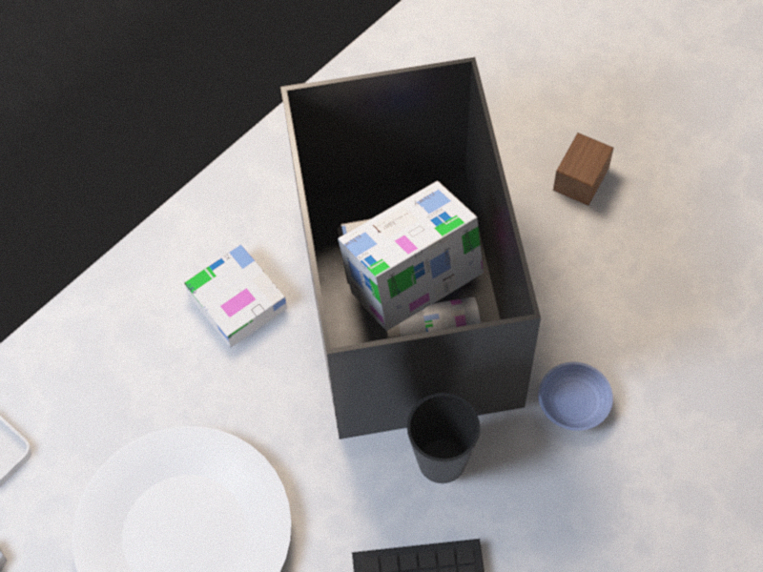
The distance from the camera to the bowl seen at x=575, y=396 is 1.48 metres.
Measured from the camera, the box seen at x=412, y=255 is 1.32 metres away.
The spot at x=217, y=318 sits 1.50 metres from the camera.
